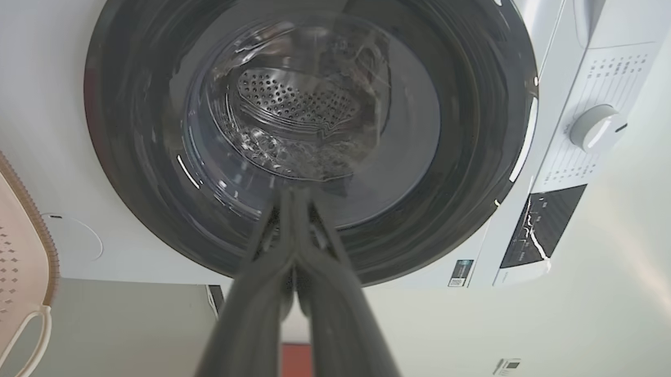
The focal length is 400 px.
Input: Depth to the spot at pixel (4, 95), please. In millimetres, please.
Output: Relative to the camera, the spot at pixel (4, 95) sits at a depth of 424 millimetres.
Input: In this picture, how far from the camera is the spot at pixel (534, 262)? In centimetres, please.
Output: From the viewpoint of this photo, the spot at pixel (534, 262) is 64.7 centimetres away.
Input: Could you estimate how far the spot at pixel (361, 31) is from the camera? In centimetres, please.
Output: Along the camera's viewing axis, the spot at pixel (361, 31) is 39.3 centimetres out.
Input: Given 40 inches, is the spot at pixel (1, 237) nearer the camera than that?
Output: Yes
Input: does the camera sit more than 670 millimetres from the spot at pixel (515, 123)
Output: No
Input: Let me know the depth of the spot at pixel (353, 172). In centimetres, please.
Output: The spot at pixel (353, 172) is at a depth of 53.2 centimetres.
